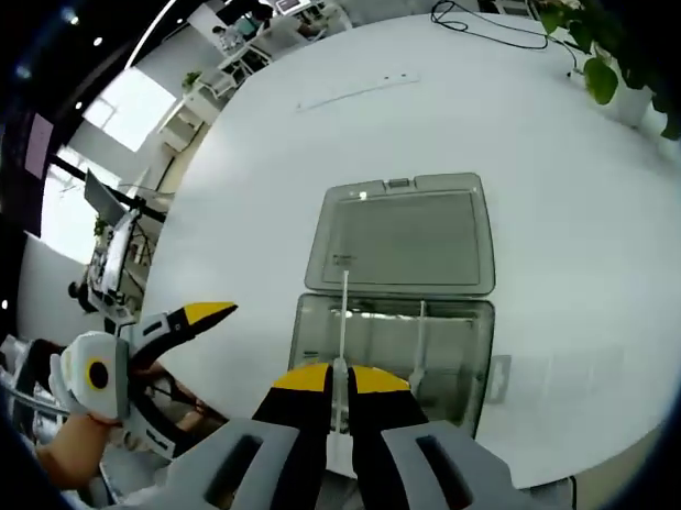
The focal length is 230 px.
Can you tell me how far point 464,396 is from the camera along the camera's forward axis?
0.150 m

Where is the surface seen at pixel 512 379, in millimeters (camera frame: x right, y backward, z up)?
(147, -137, -105)

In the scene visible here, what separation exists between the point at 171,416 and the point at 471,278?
3.058 feet

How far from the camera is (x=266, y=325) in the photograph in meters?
0.267

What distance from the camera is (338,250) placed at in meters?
0.225

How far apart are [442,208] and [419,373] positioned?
150 mm

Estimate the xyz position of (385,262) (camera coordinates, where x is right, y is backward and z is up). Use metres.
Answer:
(0.039, -0.200, -0.006)

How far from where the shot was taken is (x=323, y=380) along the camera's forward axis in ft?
0.299

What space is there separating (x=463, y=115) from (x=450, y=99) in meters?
0.048

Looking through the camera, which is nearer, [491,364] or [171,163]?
[491,364]

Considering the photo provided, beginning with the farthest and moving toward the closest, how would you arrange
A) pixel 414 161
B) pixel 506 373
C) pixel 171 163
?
pixel 171 163, pixel 414 161, pixel 506 373

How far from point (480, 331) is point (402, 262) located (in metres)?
0.093

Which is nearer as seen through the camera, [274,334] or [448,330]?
[448,330]

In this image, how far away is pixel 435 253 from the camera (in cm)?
18.5

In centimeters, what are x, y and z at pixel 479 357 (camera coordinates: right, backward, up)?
(11.7, -15.7, -8.6)

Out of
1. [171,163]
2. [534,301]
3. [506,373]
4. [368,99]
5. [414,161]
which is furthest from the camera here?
[171,163]

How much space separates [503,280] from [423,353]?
0.098 metres

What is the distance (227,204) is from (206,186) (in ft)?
0.534

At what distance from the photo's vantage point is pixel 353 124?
0.325 metres

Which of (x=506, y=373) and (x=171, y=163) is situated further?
(x=171, y=163)

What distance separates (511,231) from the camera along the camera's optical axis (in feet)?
0.592

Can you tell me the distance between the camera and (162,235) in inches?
21.83

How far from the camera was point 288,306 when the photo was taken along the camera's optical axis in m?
0.262
